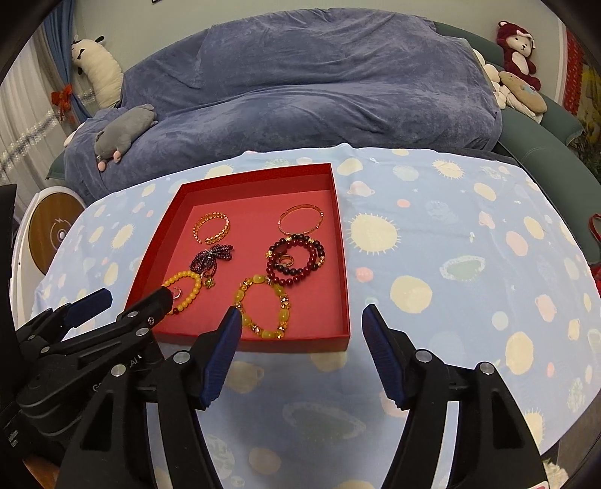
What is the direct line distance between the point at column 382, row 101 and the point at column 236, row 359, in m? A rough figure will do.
I'd say 0.95 m.

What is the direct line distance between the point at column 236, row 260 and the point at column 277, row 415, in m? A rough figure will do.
I'd say 0.19 m.

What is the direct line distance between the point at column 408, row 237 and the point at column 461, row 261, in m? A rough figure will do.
I'd say 0.08 m.

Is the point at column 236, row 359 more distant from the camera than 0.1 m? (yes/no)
yes

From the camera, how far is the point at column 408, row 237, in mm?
271 mm, roughly.

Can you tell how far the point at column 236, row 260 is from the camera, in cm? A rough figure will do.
Roughly 28 cm from the viewpoint.

